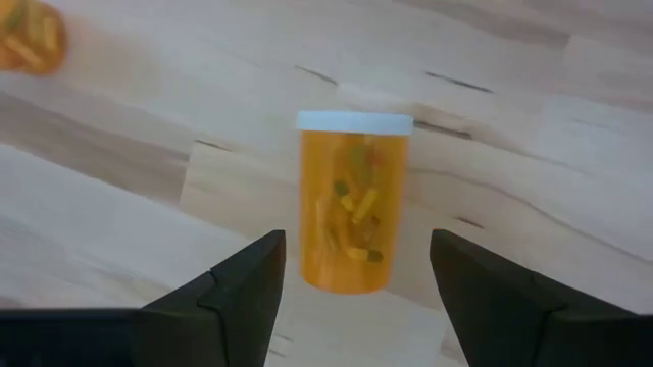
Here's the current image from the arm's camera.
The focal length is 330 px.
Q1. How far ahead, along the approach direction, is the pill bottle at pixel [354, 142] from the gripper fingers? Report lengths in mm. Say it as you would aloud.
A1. eighteen millimetres

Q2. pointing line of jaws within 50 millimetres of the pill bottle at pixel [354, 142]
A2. yes

